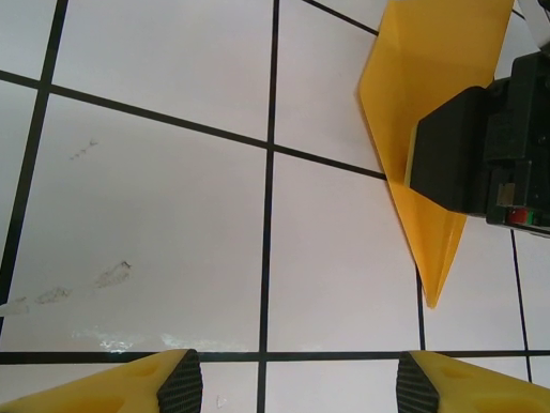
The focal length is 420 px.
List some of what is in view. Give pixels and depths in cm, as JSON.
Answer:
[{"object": "paper plane", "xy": [424, 95], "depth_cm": 25.6}]

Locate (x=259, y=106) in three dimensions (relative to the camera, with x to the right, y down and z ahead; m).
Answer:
(-0.008, -0.050, 0.215)

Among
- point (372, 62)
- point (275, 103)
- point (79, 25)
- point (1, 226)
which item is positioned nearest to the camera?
point (1, 226)

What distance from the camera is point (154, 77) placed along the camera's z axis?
0.191 m

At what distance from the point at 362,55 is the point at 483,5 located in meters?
0.071

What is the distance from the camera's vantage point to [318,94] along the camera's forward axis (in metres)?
0.237

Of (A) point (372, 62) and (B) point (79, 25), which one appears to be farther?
(A) point (372, 62)

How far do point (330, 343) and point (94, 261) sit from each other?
112 millimetres

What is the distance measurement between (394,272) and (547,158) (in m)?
0.102

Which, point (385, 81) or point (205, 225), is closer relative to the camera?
point (205, 225)

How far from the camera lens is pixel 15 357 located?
0.142 m

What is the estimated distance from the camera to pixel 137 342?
0.529 feet

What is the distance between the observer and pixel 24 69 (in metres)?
0.166

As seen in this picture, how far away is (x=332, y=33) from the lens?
0.255m

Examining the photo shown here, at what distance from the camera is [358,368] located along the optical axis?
0.678 ft

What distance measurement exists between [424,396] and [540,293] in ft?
0.922

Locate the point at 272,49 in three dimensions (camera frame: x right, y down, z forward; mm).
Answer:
(-1, -84, 229)

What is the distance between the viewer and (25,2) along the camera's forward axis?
0.565 feet
